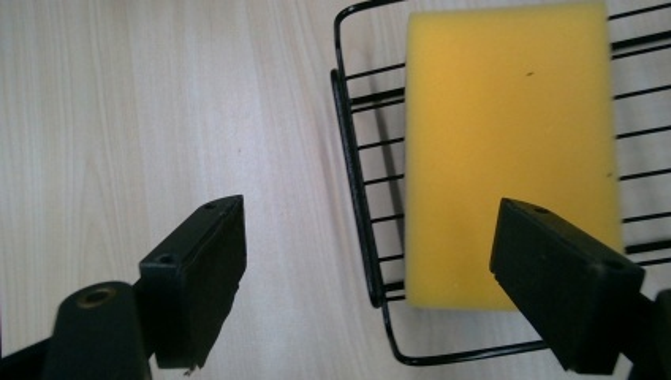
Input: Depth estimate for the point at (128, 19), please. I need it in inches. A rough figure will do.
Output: 9in
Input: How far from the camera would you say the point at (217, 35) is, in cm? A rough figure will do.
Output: 22cm
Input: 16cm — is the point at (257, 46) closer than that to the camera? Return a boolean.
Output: false
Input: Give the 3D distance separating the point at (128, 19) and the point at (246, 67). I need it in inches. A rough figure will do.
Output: 4in
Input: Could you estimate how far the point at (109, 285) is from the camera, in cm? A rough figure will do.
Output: 6cm
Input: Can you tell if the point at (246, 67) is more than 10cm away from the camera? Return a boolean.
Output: true
